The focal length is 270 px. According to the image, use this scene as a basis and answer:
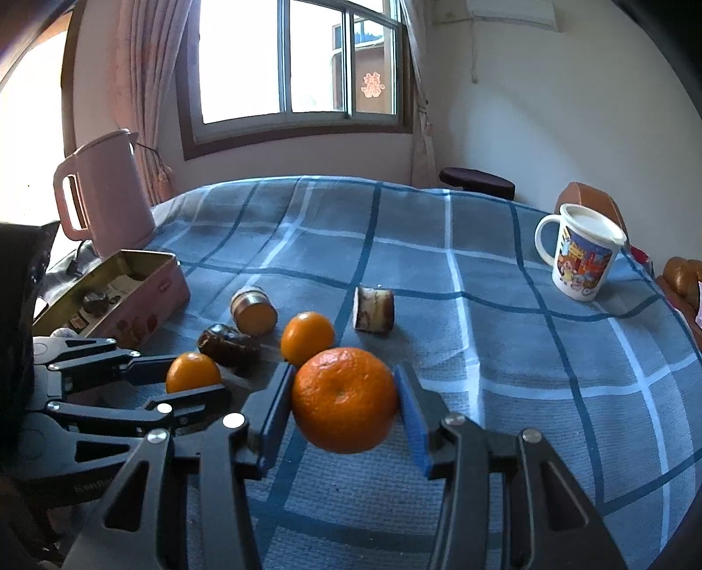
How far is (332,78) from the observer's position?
134.3cm

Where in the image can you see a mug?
[578, 252]

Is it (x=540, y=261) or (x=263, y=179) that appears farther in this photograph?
(x=263, y=179)

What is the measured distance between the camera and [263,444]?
0.225ft

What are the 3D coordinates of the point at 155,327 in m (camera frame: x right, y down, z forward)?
(-0.181, 0.027, 0.213)

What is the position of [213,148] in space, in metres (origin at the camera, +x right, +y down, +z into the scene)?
(-0.604, -0.705, 1.001)

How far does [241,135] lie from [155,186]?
502 millimetres

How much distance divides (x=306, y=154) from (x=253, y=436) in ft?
5.305

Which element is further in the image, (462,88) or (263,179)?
(462,88)

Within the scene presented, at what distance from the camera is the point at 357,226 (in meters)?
0.354

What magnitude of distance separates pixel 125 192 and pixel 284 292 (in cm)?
37.6

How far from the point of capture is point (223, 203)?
408mm

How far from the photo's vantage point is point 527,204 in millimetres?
1834

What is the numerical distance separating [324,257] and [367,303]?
0.126m

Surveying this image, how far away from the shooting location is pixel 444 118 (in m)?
1.952

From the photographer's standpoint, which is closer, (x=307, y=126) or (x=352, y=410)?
(x=352, y=410)

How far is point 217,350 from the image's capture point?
0.158m

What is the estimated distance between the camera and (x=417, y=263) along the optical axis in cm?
29.6
